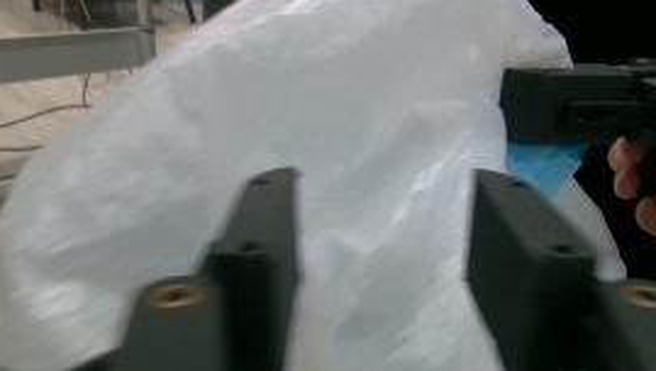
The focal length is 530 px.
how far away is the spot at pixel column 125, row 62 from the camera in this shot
About 80.5 inches.
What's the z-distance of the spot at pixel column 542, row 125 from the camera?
About 7.0 inches.
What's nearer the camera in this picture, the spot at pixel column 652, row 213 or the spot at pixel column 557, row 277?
The spot at pixel column 557, row 277.
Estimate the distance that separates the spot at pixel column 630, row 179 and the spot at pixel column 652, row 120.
About 1.6 inches.
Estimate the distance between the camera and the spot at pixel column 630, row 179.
About 7.8 inches.
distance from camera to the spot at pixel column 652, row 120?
About 6.5 inches.
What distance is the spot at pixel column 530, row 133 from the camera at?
About 7.2 inches.
